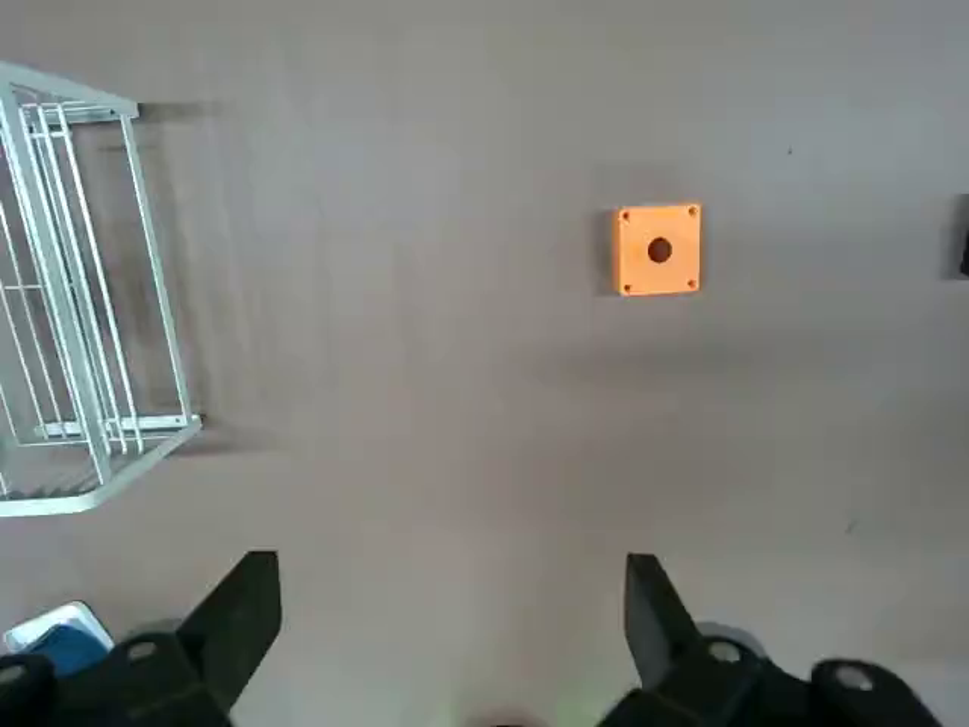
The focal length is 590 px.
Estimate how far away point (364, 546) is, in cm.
63.8
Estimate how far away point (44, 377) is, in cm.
58.9
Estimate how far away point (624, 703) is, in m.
0.077
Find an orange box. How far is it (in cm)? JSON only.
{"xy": [654, 238], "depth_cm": 52.2}
